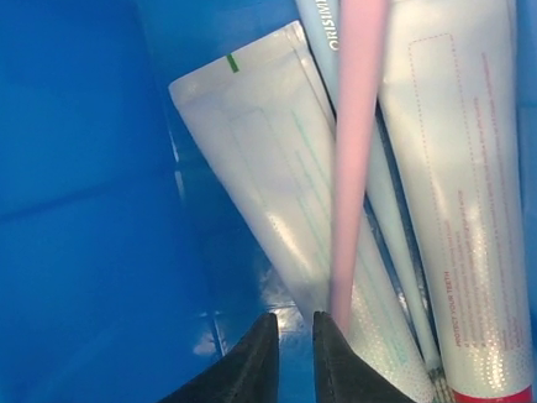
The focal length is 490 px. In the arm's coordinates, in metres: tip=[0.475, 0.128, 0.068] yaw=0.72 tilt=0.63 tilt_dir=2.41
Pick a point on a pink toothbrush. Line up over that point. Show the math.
Pink toothbrush: pixel (353, 92)
Where the gripper would land: (302, 305)
Gap right in the image ≈ 0.017 m
Gap up in the image ≈ 0.069 m
Image right, in the arm's axes = (cos(yaw), sin(yaw)) = (cos(0.72), sin(0.72)) = (0.752, 0.659)
Image up, in the arm's axes = (-sin(yaw), cos(yaw)) = (-0.659, 0.752)
Move = gap right × image right + gap up × image up = 0.017 × (0.752, 0.659) + 0.069 × (-0.659, 0.752) = (-0.033, 0.063) m
Goal = tip + move = (0.475, 0.128) + (-0.033, 0.063) = (0.442, 0.191) m
Length of the move = √((-0.033)² + 0.063²) = 0.071 m
Lined up before the move (within 0.02 m)? 0.071 ≥ 0.02, so no
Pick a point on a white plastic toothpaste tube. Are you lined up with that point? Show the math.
White plastic toothpaste tube: pixel (447, 94)
Where the gripper would land: (302, 305)
Gap right in the image ≈ 0.046 m
Gap up in the image ≈ 0.067 m
Image right, in the arm's axes = (cos(yaw), sin(yaw)) = (cos(0.72), sin(0.72)) = (0.752, 0.659)
Image up, in the arm's axes = (-sin(yaw), cos(yaw)) = (-0.659, 0.752)
Move = gap right × image right + gap up × image up = 0.046 × (0.752, 0.659) + 0.067 × (-0.659, 0.752) = (-0.010, 0.081) m
Goal = tip + move = (0.475, 0.128) + (-0.010, 0.081) = (0.465, 0.209) m
Length of the move = √((-0.010)² + 0.081²) = 0.082 m
Lined up (within 0.02 m)? 0.082 ≥ 0.02, so no
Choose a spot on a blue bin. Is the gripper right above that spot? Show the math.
Blue bin: pixel (82, 283)
Where the gripper would land: (302, 305)
Gap right in the image ≈ -0.050 m
Gap up in the image ≈ 0.021 m
Image right, in the arm's axes = (cos(yaw), sin(yaw)) = (cos(0.72), sin(0.72)) = (0.752, 0.659)
Image up, in the arm's axes = (-sin(yaw), cos(yaw)) = (-0.659, 0.752)
Move = gap right × image right + gap up × image up = -0.050 × (0.752, 0.659) + 0.021 × (-0.659, 0.752) = (-0.051, -0.017) m
Goal = tip + move = (0.475, 0.128) + (-0.051, -0.017) = (0.424, 0.111) m
Length of the move = √((-0.051)² + (-0.017)²) = 0.054 m
Lined up (within 0.02 m)? 0.054 ≥ 0.02, so no
